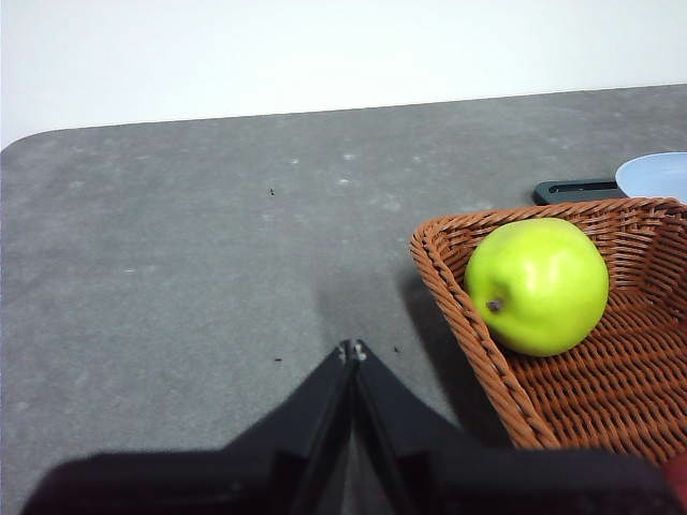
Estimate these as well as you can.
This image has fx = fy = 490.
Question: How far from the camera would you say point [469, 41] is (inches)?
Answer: Roughly 27.9 in

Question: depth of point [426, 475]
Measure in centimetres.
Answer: Roughly 5.8 cm

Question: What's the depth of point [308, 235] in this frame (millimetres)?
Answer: Roughly 422 mm

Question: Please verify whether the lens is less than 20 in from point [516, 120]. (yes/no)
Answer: No

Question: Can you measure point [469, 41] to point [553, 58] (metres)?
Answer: Roughly 0.139 m

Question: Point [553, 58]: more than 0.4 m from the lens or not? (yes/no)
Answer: Yes

